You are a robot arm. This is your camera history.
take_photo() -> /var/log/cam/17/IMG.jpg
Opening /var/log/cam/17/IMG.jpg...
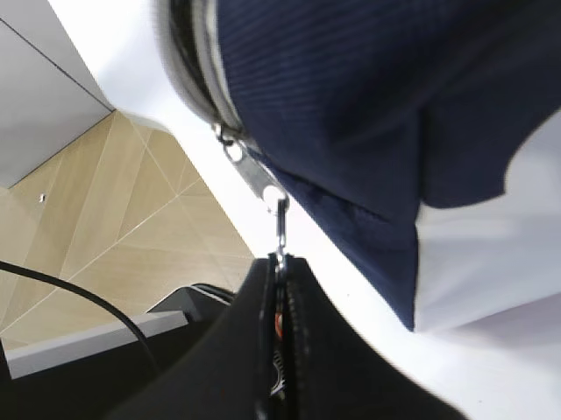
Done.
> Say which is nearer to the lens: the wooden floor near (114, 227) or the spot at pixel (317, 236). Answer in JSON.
{"value": "spot at pixel (317, 236)"}
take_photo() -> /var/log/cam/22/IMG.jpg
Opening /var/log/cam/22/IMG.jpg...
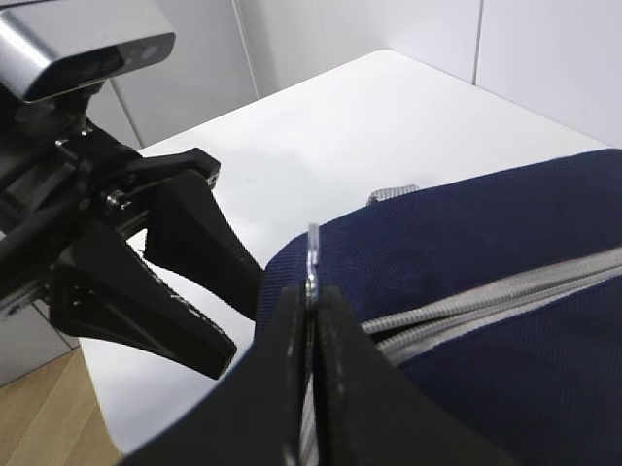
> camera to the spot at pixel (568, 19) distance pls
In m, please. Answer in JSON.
{"value_m": 0.550}
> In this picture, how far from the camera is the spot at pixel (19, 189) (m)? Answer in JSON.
{"value_m": 0.200}
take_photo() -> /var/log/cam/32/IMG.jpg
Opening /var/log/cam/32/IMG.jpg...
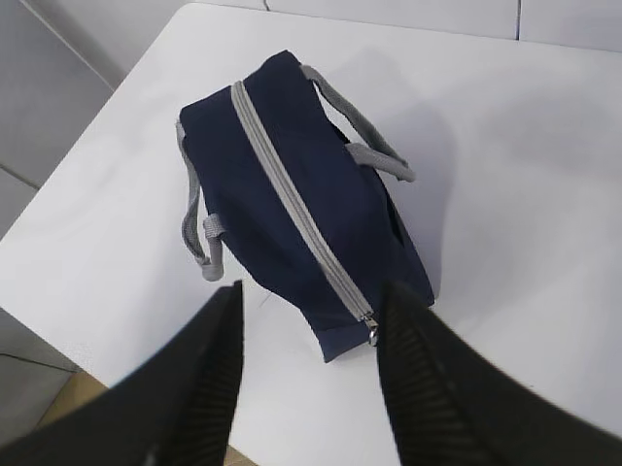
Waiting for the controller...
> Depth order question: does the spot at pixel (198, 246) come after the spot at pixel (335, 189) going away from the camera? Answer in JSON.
{"value": true}
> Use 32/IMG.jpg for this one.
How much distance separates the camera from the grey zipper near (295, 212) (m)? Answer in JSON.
{"value_m": 0.350}
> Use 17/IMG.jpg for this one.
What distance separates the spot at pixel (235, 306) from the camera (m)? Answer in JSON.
{"value_m": 0.090}
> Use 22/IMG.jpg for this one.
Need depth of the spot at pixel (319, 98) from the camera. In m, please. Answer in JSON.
{"value_m": 0.755}
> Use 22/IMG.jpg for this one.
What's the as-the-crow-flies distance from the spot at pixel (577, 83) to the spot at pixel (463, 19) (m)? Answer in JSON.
{"value_m": 0.194}
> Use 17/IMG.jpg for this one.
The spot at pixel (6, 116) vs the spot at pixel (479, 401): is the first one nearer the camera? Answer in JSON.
{"value": false}
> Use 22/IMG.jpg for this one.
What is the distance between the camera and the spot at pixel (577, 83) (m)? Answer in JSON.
{"value_m": 0.575}
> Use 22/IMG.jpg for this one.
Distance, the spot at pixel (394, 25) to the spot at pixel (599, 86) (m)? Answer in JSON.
{"value_m": 0.378}
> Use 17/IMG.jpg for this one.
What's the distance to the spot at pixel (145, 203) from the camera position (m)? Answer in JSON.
{"value_m": 1.175}
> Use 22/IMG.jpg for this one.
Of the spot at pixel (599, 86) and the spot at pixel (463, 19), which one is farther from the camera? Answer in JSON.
{"value": "spot at pixel (463, 19)"}
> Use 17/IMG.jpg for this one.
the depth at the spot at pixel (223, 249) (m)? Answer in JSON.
{"value_m": 1.058}
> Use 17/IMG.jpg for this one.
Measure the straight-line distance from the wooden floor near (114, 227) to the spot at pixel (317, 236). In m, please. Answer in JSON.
{"value_m": 1.064}
